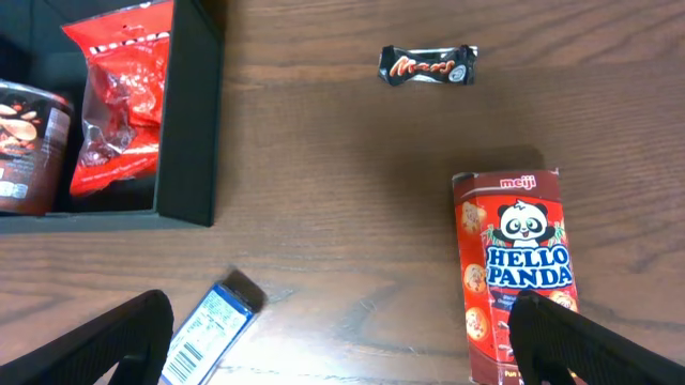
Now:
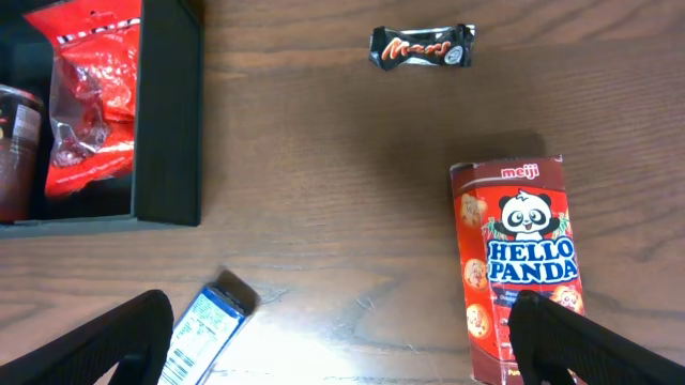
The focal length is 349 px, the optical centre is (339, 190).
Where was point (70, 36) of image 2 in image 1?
[102, 47]
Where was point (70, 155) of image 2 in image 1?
[96, 156]
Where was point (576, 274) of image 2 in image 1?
[570, 280]
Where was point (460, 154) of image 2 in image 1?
[462, 166]
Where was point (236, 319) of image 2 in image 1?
[244, 315]
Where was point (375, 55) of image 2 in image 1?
[383, 71]
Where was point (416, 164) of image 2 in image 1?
[420, 174]
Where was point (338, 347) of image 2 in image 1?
[341, 347]
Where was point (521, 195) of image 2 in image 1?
[519, 204]
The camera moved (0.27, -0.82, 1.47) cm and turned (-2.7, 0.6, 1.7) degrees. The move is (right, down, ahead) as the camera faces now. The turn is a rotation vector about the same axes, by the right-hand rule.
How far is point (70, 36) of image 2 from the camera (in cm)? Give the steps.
Same point in image 1: (102, 47)
Lens distortion: small
With the camera's turn undone = (102, 47) rotated by (2.7, -0.6, -1.7) degrees = (87, 34)
Disparity in x = 87 − 70 = 17 px
Pixels from centre = 87 − 339 = -252 px
Depth = (focal length × move right − pixels from centre × move ahead) ÷ disparity = (349 × 0.27 − (-252) × 1.47) ÷ 17 = (94.23 − (-370.44)) ÷ 17 = 464.67 ÷ 17 = 27.3 cm
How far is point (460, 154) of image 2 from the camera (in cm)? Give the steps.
Same point in image 1: (462, 166)
Lens distortion: small
With the camera's turn undone = (462, 166) rotated by (2.7, -0.6, -1.7) degrees = (457, 146)
Disparity in y = 146 − 154 = -8 px, too small to triangulate
Depth by eye ≈ 27.6 cm
